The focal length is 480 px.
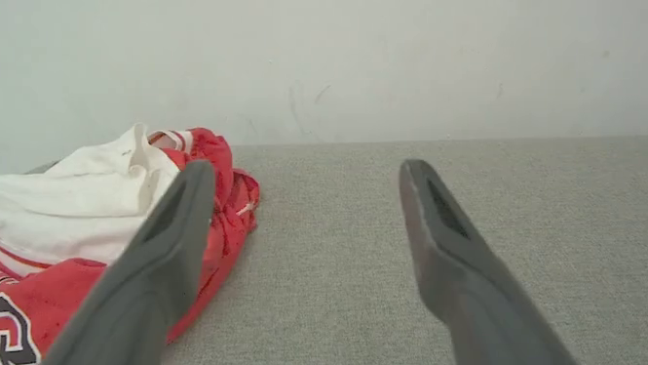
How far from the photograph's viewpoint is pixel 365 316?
29.2cm

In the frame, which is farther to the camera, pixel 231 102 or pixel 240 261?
pixel 231 102

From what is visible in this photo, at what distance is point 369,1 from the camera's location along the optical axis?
532mm

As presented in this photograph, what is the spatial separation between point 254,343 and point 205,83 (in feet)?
1.278

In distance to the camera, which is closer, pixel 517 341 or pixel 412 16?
pixel 517 341

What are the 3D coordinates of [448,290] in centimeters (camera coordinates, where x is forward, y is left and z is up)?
(7.9, -1.9, -1.7)

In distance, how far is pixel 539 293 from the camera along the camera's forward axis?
29.8 centimetres

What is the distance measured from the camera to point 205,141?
0.365m

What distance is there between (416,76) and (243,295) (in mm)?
379

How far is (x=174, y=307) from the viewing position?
0.282 ft

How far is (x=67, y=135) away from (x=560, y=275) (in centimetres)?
59.6

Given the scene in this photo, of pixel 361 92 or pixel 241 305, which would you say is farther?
pixel 361 92

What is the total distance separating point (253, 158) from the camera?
1.510ft

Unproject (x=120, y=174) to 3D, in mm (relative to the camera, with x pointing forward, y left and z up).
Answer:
(298, 125, 5)

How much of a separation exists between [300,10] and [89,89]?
0.939 feet

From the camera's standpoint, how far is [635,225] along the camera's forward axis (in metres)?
0.349

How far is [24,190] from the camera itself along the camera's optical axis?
0.997 feet

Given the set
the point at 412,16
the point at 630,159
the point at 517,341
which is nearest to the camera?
the point at 517,341

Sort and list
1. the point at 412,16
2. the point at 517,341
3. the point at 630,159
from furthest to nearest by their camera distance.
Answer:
the point at 412,16
the point at 630,159
the point at 517,341

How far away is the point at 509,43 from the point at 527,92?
2.91 inches

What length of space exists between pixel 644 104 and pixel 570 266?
0.423m

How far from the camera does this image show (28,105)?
1.997 feet

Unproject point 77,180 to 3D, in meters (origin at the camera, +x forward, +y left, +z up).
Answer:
(0.304, 0.154, 0.001)
